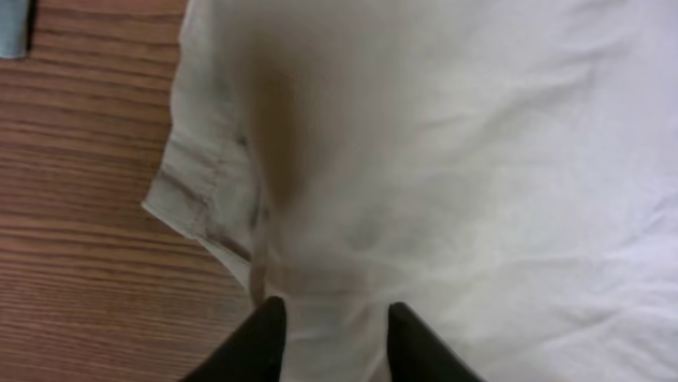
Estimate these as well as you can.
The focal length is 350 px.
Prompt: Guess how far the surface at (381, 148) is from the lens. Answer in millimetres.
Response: 172 millimetres.

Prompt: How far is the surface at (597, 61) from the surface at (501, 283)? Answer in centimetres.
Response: About 12.0 centimetres, straight-line.

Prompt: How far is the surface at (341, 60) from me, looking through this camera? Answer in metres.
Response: About 0.162 metres from the camera.

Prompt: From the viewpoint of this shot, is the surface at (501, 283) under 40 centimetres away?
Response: yep

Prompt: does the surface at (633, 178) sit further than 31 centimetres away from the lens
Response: nope

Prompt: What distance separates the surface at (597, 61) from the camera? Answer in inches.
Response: Approximately 6.3 inches.

